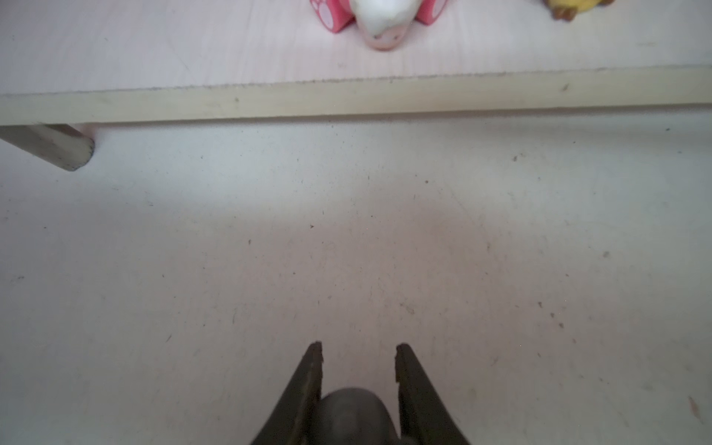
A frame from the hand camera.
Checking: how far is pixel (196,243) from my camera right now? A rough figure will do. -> 14 cm
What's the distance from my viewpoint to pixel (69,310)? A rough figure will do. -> 14 cm
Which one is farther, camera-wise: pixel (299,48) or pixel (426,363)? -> pixel (426,363)
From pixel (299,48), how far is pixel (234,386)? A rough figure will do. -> 14 cm
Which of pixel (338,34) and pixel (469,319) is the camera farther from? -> pixel (469,319)
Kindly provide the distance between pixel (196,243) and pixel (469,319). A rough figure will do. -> 15 cm
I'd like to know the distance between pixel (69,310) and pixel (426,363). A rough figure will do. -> 19 cm
